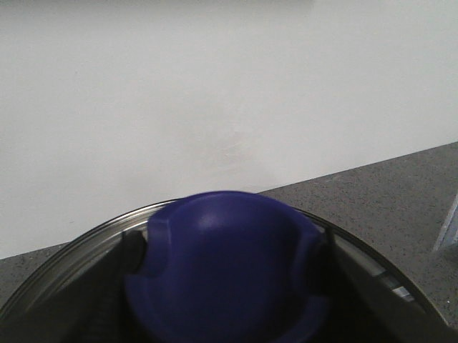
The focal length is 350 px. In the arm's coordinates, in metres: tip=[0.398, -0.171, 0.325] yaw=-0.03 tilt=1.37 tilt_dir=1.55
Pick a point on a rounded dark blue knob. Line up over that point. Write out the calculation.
Rounded dark blue knob: pixel (226, 274)
Going straight down, the gripper lands at: (228, 257)
Gap right in the picture ~ -0.001 m
Gap up in the picture ~ -0.007 m
Picture right, in the arm's axes = (cos(yaw), sin(yaw)) = (cos(-0.03), sin(-0.03)) = (1.000, -0.030)
Picture up, in the arm's axes = (-sin(yaw), cos(yaw)) = (0.030, 1.000)
Move = gap right * picture right + gap up * picture up = -0.001 * (1.000, -0.030) + (-0.007) * (0.030, 1.000) = (-0.001, -0.007) m
Target = tip + move = (0.398, -0.171) + (-0.001, -0.007) = (0.397, -0.178) m
Distance to move = sqrt((-0.001)**2 + (-0.007)**2) = 0.007 m
Already lined up (within 0.02 m)? 0.007 < 0.02, so yes
